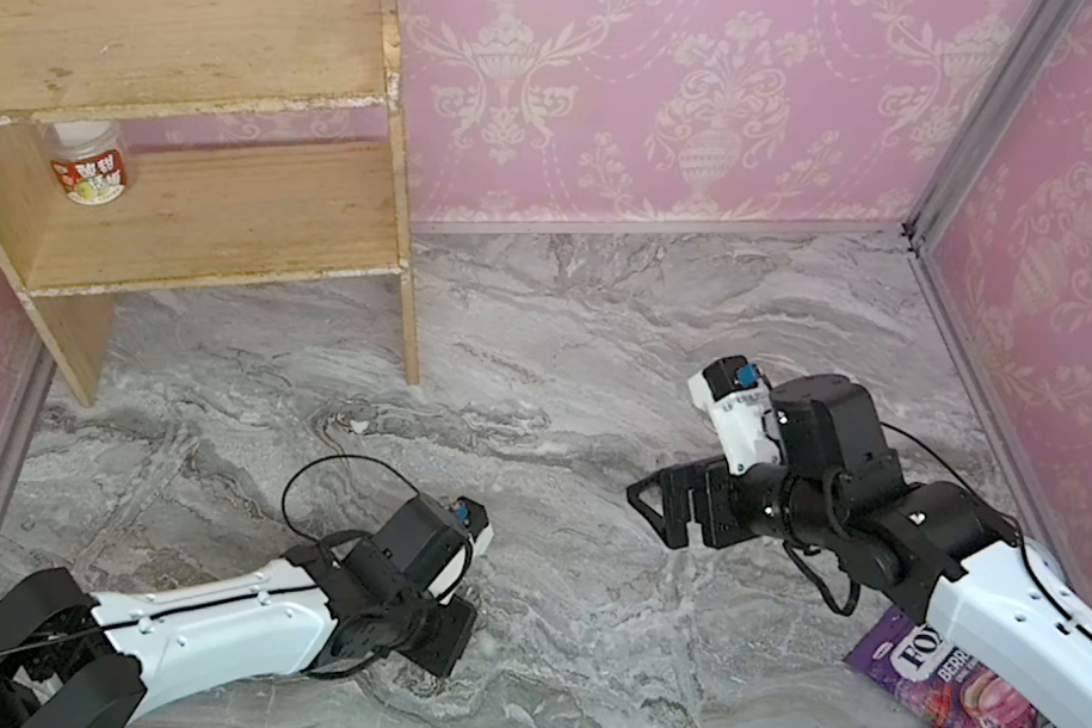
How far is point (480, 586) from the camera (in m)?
0.903
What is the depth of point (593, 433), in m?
1.023
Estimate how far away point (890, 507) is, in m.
0.575
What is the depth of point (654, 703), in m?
0.833
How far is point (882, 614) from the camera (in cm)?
88.6
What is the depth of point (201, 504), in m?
0.970
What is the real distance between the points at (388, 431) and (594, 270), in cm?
36.7
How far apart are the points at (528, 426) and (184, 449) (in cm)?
39.6
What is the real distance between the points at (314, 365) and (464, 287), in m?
0.227
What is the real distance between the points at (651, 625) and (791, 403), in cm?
35.9
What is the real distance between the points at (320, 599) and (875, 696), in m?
0.562
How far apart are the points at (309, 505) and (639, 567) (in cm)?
35.6
